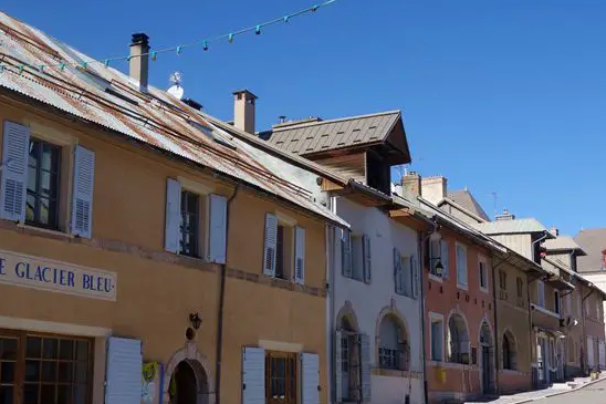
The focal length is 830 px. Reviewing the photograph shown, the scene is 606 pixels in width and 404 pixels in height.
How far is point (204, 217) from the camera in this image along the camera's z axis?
15882 millimetres

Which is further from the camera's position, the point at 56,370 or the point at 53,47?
the point at 53,47

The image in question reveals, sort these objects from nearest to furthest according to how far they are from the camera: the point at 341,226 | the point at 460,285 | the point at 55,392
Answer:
the point at 55,392 → the point at 341,226 → the point at 460,285

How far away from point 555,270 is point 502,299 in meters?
10.3

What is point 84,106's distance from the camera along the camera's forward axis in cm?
1383

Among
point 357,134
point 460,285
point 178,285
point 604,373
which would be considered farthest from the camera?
point 604,373

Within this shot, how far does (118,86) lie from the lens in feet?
60.1

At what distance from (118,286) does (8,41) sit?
15.9 ft

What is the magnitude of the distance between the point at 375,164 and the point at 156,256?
10.7 meters

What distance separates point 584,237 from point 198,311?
52.8 metres

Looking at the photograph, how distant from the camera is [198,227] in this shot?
15867mm

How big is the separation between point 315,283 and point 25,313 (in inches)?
347

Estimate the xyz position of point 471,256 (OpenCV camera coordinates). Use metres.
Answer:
(6.27, 2.02, 30.73)

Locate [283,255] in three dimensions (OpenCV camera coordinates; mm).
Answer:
(-425, 1191, 18624)

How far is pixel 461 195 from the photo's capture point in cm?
4850

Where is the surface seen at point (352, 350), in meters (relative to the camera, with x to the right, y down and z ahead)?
(1.28, 3.84, 21.39)

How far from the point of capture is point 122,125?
14.2 meters

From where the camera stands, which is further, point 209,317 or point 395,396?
point 395,396

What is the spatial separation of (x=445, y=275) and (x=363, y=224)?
250 inches

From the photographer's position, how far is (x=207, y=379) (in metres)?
15.3

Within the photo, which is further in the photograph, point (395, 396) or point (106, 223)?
point (395, 396)

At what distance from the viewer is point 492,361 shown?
32.1m

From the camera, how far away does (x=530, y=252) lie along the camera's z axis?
1500 inches
